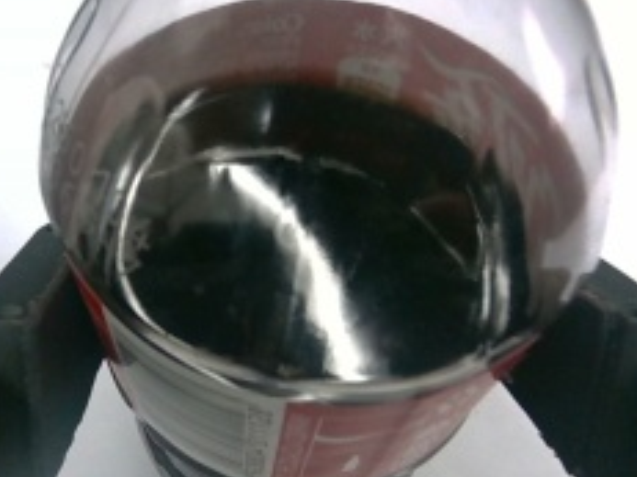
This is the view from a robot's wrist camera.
| pixel column 142, row 288 camera depth | 7cm |
| real distance pixel column 12, row 337 to pixel column 561, row 387 | 7cm |
| depth of pixel column 12, row 337 | 7cm |
| distance camera to pixel column 561, row 387 | 9cm |
